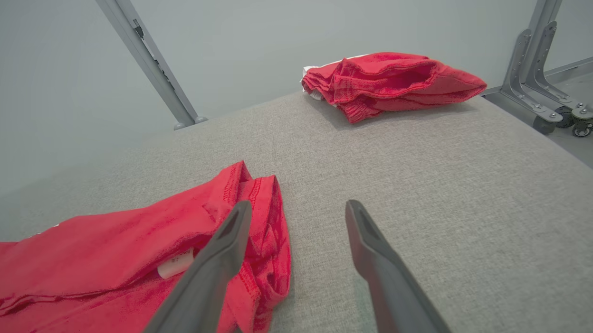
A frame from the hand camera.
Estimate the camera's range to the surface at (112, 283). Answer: about 15.2 cm
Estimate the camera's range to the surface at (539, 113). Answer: about 66.8 cm
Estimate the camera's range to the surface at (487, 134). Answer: about 21.9 cm
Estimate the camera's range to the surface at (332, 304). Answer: about 13.4 cm
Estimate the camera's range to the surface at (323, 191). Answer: about 19.8 cm
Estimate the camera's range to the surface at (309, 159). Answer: about 23.4 cm
